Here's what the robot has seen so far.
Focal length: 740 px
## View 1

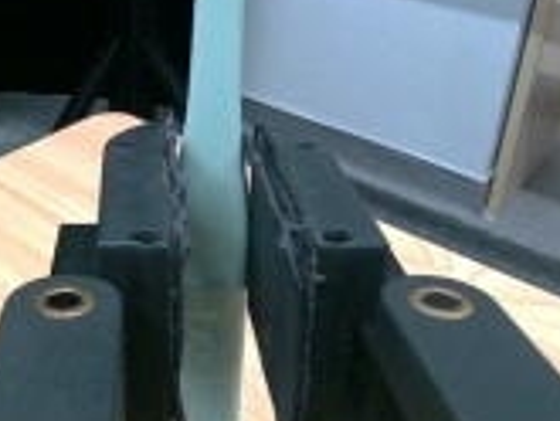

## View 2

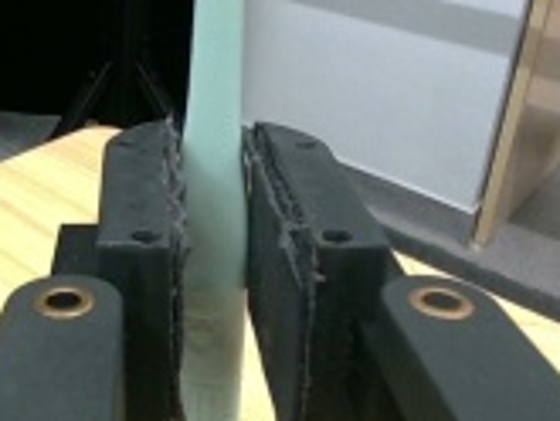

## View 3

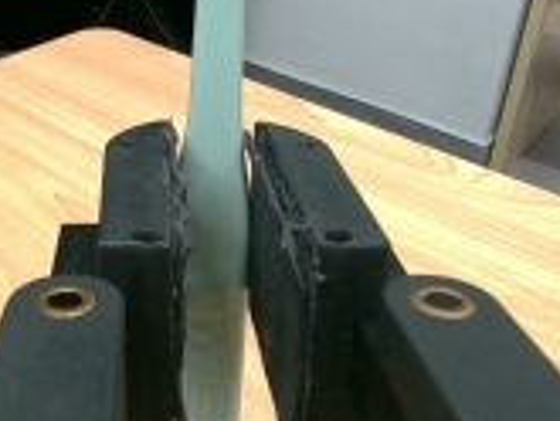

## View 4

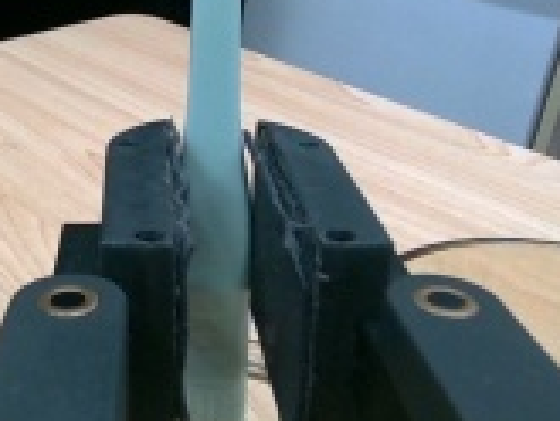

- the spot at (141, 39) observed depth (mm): 507
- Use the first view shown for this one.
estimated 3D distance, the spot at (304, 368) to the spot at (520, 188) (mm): 1726
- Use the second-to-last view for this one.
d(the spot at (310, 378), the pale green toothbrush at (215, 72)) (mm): 42
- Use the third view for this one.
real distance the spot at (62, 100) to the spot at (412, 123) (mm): 1264
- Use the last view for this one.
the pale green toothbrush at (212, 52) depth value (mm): 103
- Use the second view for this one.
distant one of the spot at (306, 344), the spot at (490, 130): spot at (490, 130)
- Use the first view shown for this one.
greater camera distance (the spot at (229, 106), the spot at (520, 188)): spot at (520, 188)
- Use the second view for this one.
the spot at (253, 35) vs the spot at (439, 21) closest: spot at (439, 21)
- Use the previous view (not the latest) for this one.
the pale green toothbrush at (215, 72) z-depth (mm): 100
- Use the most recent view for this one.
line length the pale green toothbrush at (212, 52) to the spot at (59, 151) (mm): 268
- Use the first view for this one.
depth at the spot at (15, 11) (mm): 1492
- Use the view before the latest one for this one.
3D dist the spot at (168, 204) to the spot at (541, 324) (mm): 278
